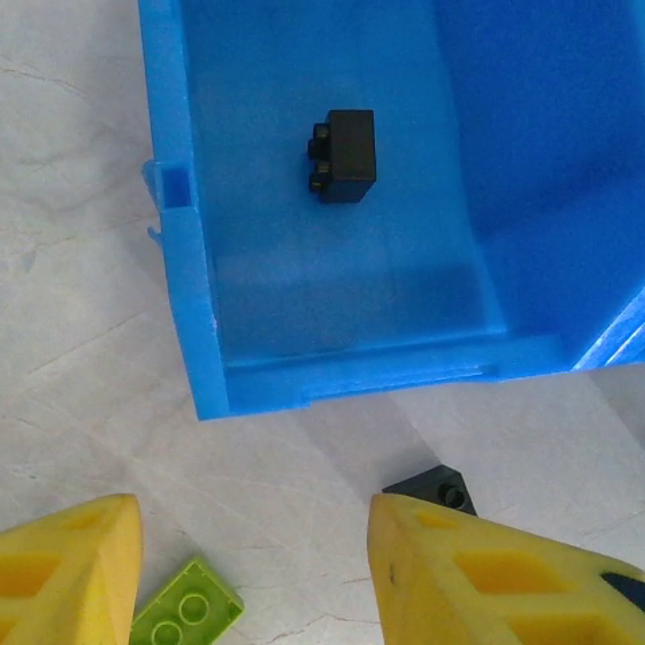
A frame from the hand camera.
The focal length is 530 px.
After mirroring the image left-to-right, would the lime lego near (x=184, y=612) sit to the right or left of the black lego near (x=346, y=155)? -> right
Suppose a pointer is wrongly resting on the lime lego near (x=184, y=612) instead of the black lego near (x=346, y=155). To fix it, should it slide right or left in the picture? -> right
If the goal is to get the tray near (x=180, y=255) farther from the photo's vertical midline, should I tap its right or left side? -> right
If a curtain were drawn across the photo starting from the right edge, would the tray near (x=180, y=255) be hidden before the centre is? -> no
